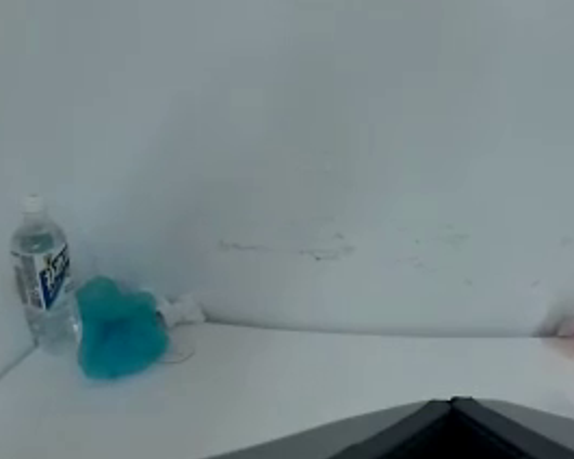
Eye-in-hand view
**How far off is point (421, 431) from point (553, 315)? (Unit: centimetres) Roughly is fine. Reply in plain English.**
Estimated: 55 centimeters.

**Depth of point (492, 438) from the viewer? (Unit: centimetres) Roughly is fine. Reply in plain English.**
Roughly 7 centimeters from the viewpoint.

**Along the viewing direction, how far away is point (308, 137)? (Unit: centimetres) Roughly is fine. Reply in plain English.**
About 45 centimeters from the camera.

**From the viewpoint of this shot, is point (219, 366) under 20 centimeters away? True or false?**
False

**I want to know how far point (516, 18) is from the camera. (Unit: centimetres) Roughly is fine. Reply in plain English.**
34 centimeters or so.

**Give me the depth of point (553, 315). (Unit: centimetres) Roughly is fine. Reply in plain English.**
43 centimeters from the camera.

**Which one's further back, point (421, 431) or point (211, 122)? Reply in plain English.**
Point (211, 122) is the farther one.

**What is the distance between point (219, 366) and point (211, 122), measured point to point? (Unit: centimetres) Roughly is fine. Reply in plain English.**
Looks like 32 centimeters.

